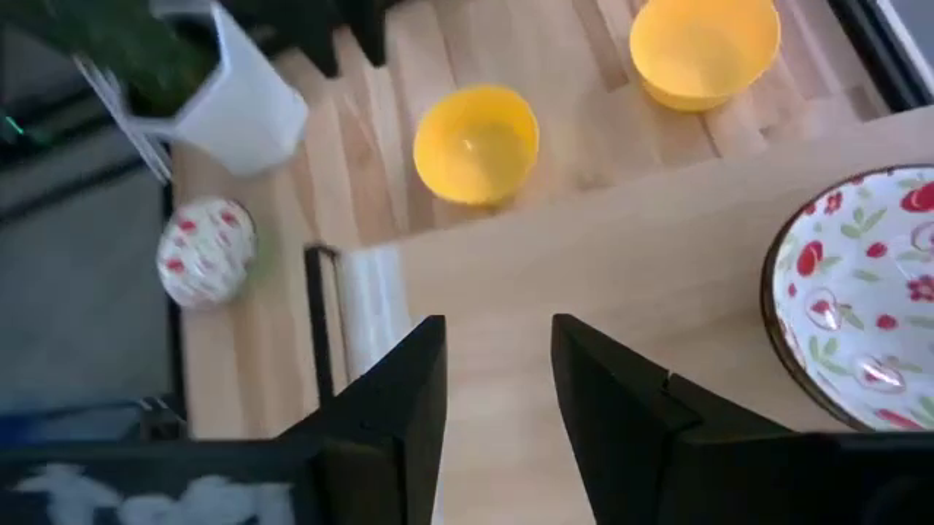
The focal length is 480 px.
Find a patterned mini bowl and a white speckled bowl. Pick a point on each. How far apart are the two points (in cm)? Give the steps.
Patterned mini bowl: pixel (848, 274), depth ≈ 21.9 cm
White speckled bowl: pixel (209, 235), depth ≈ 50.1 cm
Gap across the image ≈ 45.1 cm
Depth gap = 50.1 − 21.9 = 28.2 cm
Straight-line distance = √(gap across the image² + depth gap²) = √(45.1² + 28.2²) = 53.2 cm
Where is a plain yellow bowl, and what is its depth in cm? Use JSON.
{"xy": [705, 43], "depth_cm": 43.9}
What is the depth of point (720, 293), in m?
0.268
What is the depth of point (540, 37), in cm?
49.8
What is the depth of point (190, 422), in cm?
50.6
